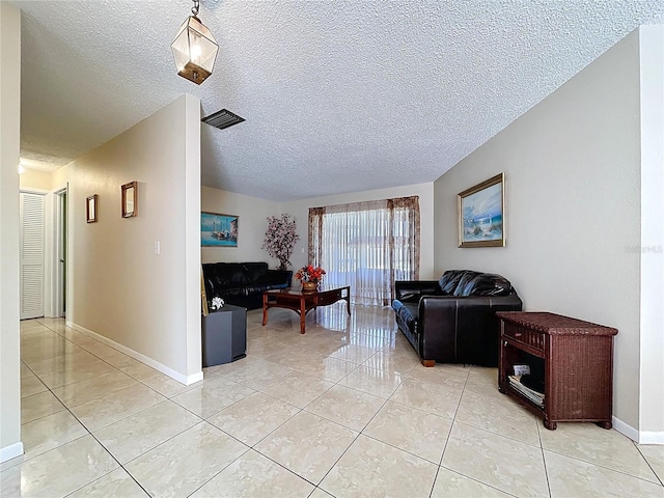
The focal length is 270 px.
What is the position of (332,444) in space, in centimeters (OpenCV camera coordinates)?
(0, 108, 149)

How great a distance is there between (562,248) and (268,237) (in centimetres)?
560

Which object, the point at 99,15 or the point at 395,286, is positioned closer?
the point at 99,15

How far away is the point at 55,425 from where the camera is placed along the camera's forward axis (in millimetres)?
1664

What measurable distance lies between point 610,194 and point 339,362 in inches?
94.9

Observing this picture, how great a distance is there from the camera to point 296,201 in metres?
6.63

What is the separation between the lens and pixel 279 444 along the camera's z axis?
149cm

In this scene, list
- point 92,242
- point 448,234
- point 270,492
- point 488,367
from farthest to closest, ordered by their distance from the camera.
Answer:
point 448,234
point 92,242
point 488,367
point 270,492

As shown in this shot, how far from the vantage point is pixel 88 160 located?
3.42 m

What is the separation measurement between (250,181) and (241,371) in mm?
3390

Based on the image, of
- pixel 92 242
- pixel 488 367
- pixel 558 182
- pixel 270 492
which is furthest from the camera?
pixel 92 242

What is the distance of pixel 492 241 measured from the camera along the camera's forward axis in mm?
2975

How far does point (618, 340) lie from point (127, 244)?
404cm

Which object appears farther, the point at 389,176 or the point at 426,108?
the point at 389,176

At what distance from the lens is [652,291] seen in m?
1.51

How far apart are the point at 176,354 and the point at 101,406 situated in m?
0.53

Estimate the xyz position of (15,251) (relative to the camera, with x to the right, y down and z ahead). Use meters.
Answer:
(-1.69, 0.01, 1.44)

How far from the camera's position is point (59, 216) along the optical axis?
4477 millimetres

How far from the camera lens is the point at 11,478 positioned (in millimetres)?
1260

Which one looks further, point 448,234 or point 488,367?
point 448,234

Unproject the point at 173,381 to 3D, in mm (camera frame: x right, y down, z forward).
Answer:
(-1321, 1104, 2252)

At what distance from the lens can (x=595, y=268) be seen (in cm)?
178

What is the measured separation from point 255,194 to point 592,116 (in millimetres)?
5432
